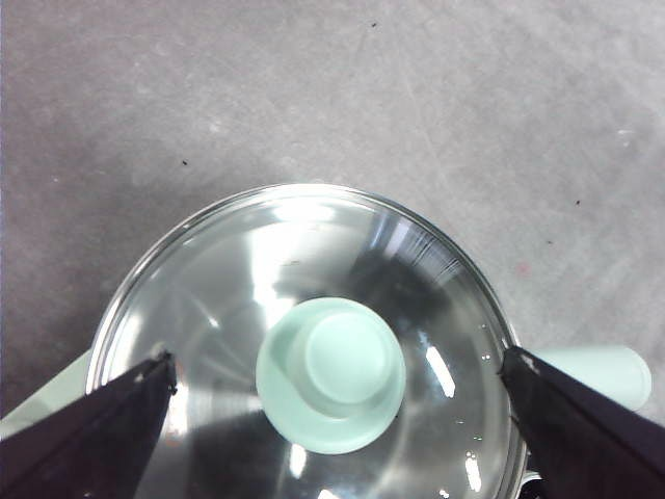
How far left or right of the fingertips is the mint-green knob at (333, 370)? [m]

0.003 m left.

